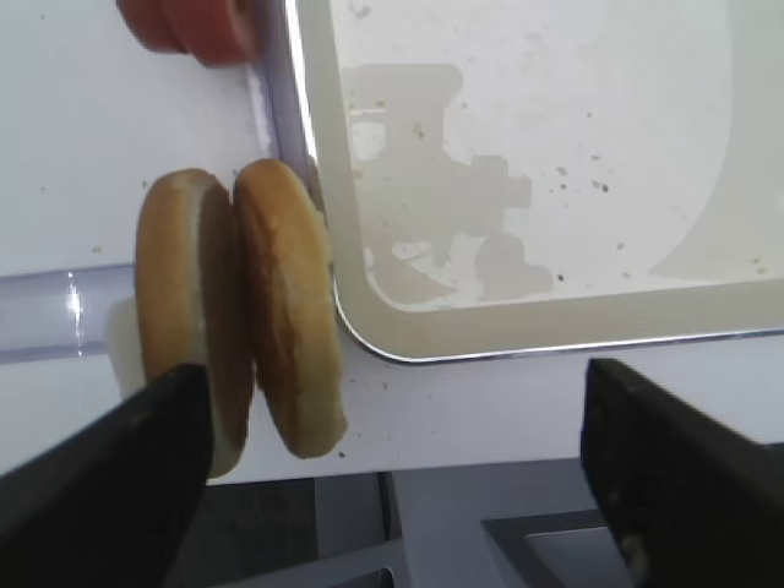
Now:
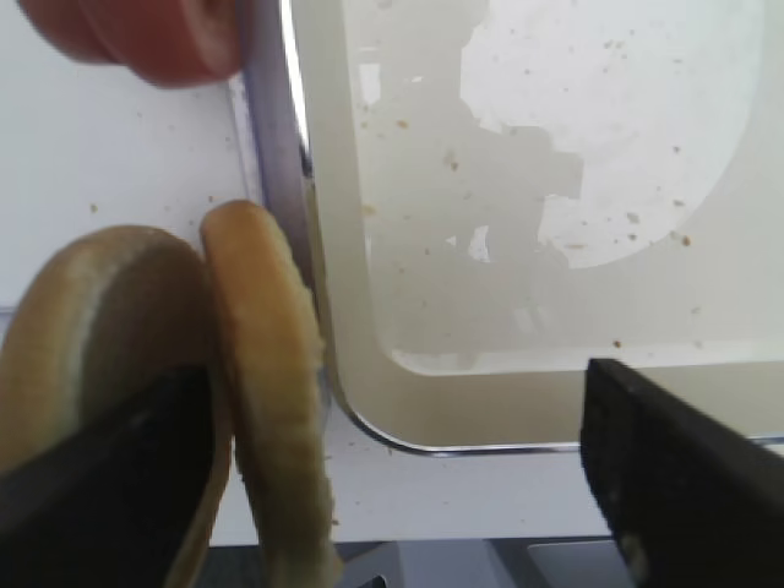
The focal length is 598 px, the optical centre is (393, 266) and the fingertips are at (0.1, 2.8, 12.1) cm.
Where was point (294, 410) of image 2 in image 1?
[317, 286]
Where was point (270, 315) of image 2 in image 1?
[296, 225]
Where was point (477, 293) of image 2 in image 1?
[445, 238]
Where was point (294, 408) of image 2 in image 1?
[317, 285]
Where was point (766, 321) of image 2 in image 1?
[678, 253]
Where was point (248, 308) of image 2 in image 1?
[280, 220]
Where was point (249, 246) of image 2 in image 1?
[277, 184]
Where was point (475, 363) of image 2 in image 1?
[446, 300]
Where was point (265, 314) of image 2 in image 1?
[292, 224]
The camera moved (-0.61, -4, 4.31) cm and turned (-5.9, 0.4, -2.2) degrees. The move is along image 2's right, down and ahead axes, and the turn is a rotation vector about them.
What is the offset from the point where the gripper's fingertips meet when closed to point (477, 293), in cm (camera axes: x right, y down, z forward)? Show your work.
In image 1: (445, 238)
Lens distortion: small
Without the rotation = (445, 238) rotated by (5.9, -0.4, 2.2) degrees = (444, 178)
Shift in y = 178 - 293 = -115 px
Pixels from centre = 178 - 266 = -88 px
Depth = (focal length × move down - pixels from centre × move ahead) / shift = (598 × (-4) - (-88) × 4.31) / (-115) = (-2392 - (-379.28)) / (-115) = -2012.72 / (-115) = 17.5 cm
Right of the camera = (x - centre x) × depth / focal length = (477 - 393) × 17.5 / 598 = 2.5 cm
Down from the camera = (y - centre y) × depth / focal length = (293 - 266) × 17.5 / 598 = 0.8 cm
Offset = (right, down, depth) - fingertips = (2.5, 0.8, 17.5) - (0.1, 2.8, 12.1) = (2.4, -2.0, 5.4) cm
Between the fingers? no
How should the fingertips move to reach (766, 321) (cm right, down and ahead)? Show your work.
In image 1: (678, 253)
Lens distortion: small
Without the rotation = (678, 253) rotated by (5.9, -0.4, 2.2) degrees = (676, 202)
Shift in y = 202 - 321 = -119 px
Pixels from centre = 202 - 266 = -64 px
Depth = (focal length × move down - pixels from centre × move ahead) / shift = (598 × (-4) - (-64) × 4.31) / (-119) = (-2392 - (-275.84)) / (-119) = -2116.16 / (-119) = 17.8 cm
Right of the camera = (x - centre x) × depth / focal length = (766 - 393) × 17.8 / 598 = 11.1 cm
Down from the camera = (y - centre y) × depth / focal length = (321 - 266) × 17.8 / 598 = 1.6 cm
Offset = (right, down, depth) - fingertips = (11.1, 1.6, 17.8) - (0.1, 2.8, 12.1) = (11.0, -1.2, 5.7) cm
Between the fingers? no
